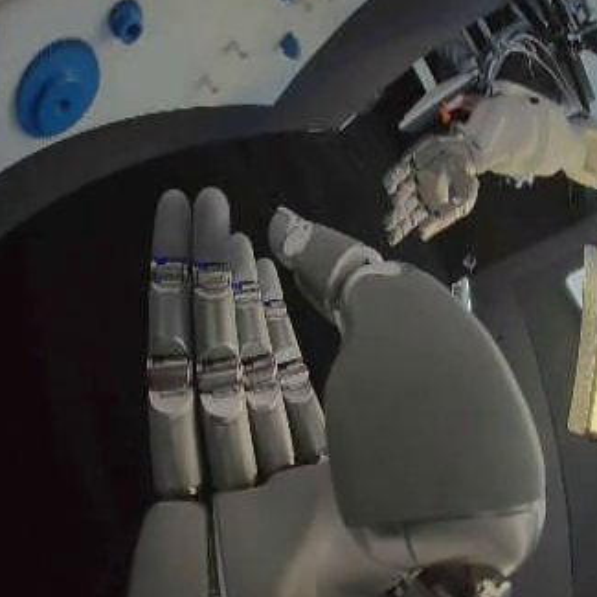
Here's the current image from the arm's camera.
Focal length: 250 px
(1) Give me the depth of the spot at pixel <153, 151>. Give it in mm.
Solution: 264mm
(2) What's the depth to the spot at pixel <329, 79>? Give it in mm.
Solution: 393mm
(3) What's the z-distance of the spot at pixel <447, 92> from the camera? Give it in mm.
Solution: 1120mm
(4) Is the gap between the camera and the spot at pixel <485, 72> smaller than 2000mm?
Solution: yes
(5) Verify: the spot at pixel <487, 289> has smaller depth from the camera than the spot at pixel <456, 259>.
Solution: yes
(6) What distance is the spot at pixel <221, 125> from the camera at? Give it in mm.
Solution: 327mm
(7) Now find how far the spot at pixel <221, 125> is from the spot at pixel <456, 259>. Give it in mm.
Solution: 2836mm
